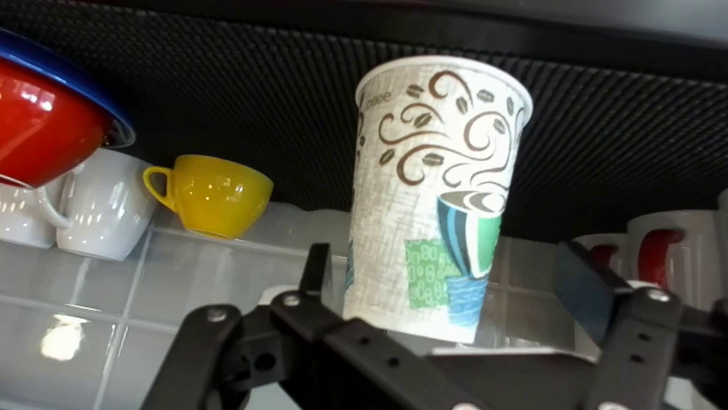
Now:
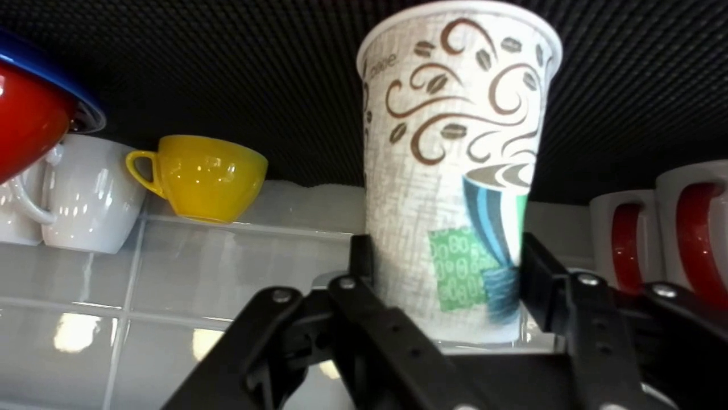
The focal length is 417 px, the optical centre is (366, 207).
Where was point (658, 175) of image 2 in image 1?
[628, 221]
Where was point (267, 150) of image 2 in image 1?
[274, 174]
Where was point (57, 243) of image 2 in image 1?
[69, 247]
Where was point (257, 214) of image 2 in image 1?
[258, 234]
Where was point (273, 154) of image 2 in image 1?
[279, 178]
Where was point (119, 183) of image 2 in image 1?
[132, 196]
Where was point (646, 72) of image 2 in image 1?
[605, 130]
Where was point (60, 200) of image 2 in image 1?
[77, 208]
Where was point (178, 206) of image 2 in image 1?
[187, 220]
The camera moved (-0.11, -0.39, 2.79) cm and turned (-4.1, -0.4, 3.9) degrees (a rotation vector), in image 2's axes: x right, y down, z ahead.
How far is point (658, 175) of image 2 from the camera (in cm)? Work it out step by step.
Same point in image 1: (628, 221)
Lens distortion: small
Corrected for the turn = (628, 221) rotated by (4.1, 0.4, -3.9) degrees = (632, 173)
Parallax in x = 632 - 658 = -26 px
Pixels from centre = 632 - 366 = 266 px
Depth = (focal length * move right - pixels from centre * move ahead) / parallax = (417 * (-0.11) - 266 * 2.79) / (-26) = (-45.87 - 742.14) / (-26) = -788.01 / (-26) = 30.3 cm
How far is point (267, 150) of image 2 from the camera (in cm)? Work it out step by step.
Same point in image 1: (274, 174)
Lens distortion: small
Corrected for the turn = (274, 174) rotated by (4.1, 0.4, -3.9) degrees = (273, 150)
Parallax in x = 273 - 267 = 6 px, too small to triangulate
Depth by eye: about 34.9 cm
